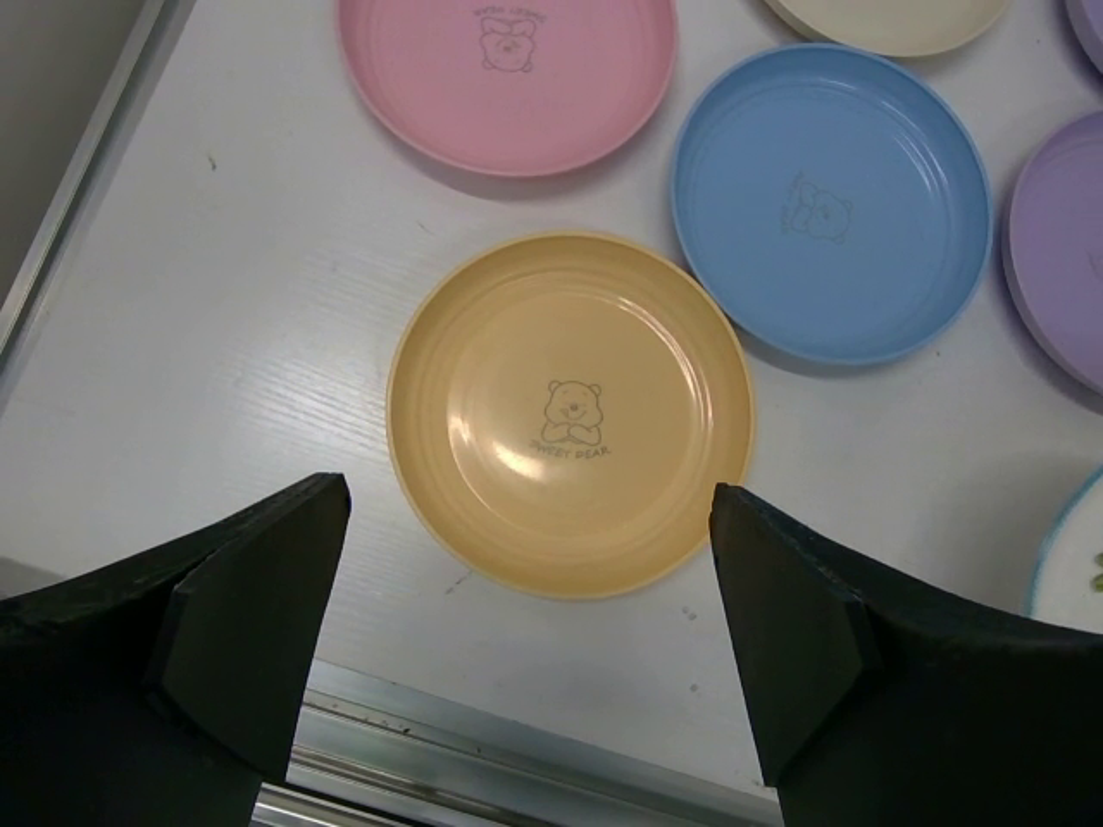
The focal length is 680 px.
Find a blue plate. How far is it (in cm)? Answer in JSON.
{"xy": [833, 197], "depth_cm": 41.8}
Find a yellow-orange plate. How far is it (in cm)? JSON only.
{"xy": [573, 404], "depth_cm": 38.3}
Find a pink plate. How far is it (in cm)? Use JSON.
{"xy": [535, 87], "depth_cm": 41.1}
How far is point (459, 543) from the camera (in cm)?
35.1
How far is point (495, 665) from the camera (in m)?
0.364
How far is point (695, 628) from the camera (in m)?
0.377
